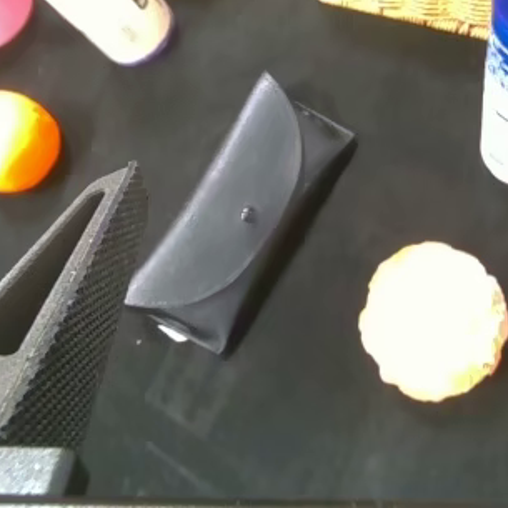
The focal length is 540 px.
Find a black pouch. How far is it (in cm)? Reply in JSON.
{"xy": [277, 165], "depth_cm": 33.2}
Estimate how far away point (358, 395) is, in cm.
30.1
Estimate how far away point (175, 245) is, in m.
0.330
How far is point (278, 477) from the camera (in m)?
0.301
